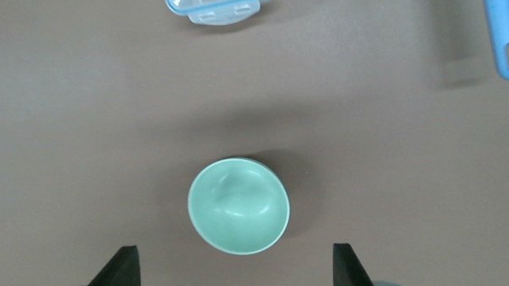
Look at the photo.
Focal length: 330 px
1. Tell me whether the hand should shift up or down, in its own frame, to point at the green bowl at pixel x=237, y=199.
down
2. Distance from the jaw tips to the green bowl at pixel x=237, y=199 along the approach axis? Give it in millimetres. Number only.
304
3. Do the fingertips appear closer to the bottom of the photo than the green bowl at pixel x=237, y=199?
yes
